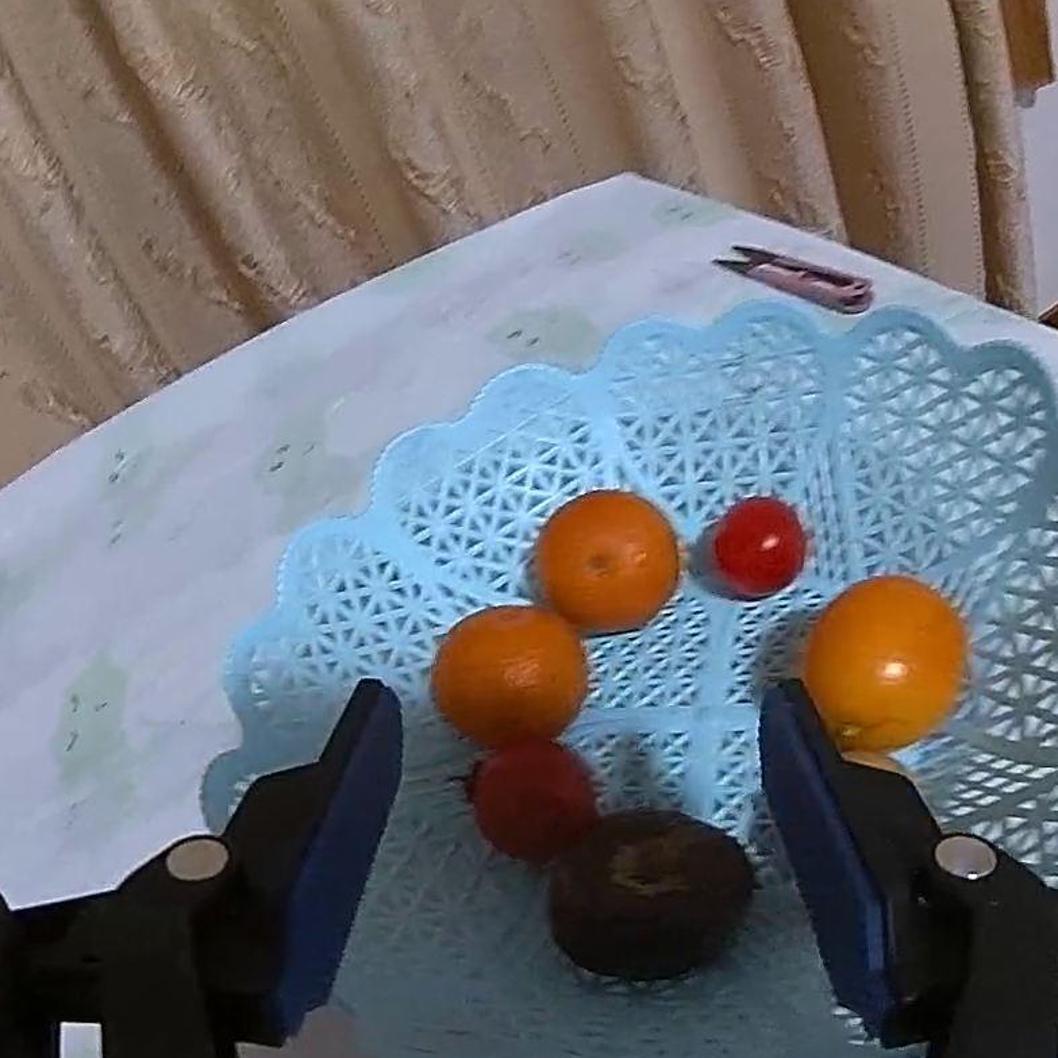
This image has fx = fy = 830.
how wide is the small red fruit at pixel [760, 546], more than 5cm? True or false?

false

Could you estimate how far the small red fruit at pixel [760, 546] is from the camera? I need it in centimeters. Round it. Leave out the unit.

21

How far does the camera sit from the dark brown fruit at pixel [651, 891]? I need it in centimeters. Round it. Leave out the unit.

14

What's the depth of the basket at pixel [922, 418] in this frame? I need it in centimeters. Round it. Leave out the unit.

21

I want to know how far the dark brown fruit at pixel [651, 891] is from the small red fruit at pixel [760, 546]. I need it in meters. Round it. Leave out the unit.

0.10

